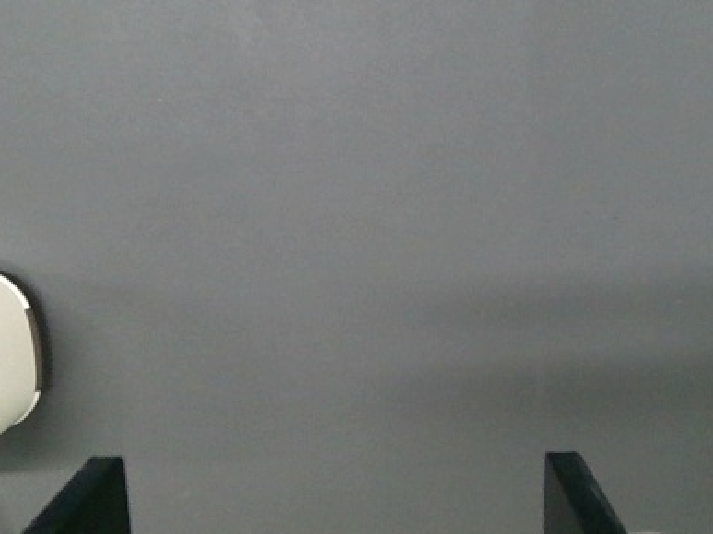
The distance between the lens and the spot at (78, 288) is 58.4cm.
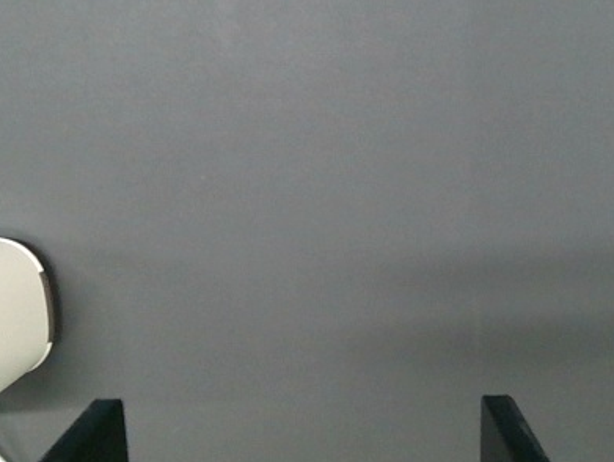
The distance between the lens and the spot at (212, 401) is 60.9cm.
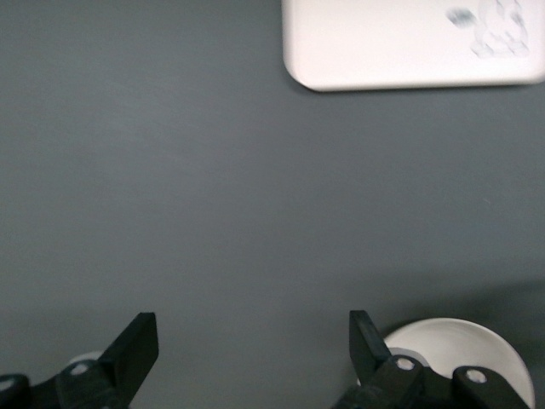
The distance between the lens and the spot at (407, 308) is 40.1cm.
